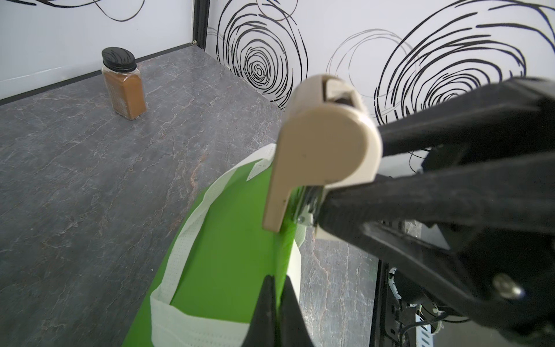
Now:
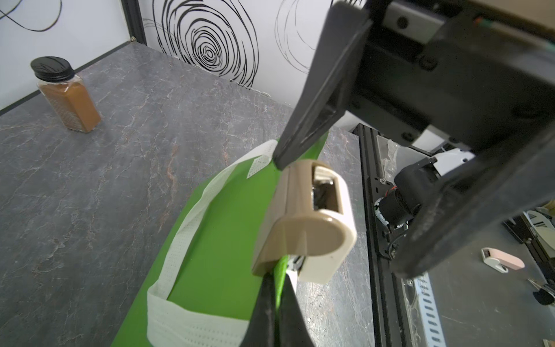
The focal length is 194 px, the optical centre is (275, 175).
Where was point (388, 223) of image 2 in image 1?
[400, 298]
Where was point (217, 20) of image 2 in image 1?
[274, 44]
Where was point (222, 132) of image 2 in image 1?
[251, 150]
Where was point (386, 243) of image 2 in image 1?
[394, 321]
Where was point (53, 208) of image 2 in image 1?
[79, 185]
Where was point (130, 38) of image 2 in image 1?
[192, 41]
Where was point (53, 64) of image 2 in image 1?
[122, 53]
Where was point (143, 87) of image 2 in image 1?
[191, 89]
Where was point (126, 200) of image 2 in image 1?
[145, 195]
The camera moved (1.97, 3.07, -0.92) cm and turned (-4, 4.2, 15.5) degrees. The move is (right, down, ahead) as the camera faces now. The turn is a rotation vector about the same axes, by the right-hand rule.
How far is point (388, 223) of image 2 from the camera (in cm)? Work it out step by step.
Match in image 1: (400, 298)
Lens distortion: small, but non-square pixels can throw off triangulation
Estimated depth ≈ 42.3 cm
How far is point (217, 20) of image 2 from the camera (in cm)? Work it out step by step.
Match in image 1: (274, 44)
Lens distortion: small, but non-square pixels can throw off triangulation
Estimated depth ≈ 52.2 cm
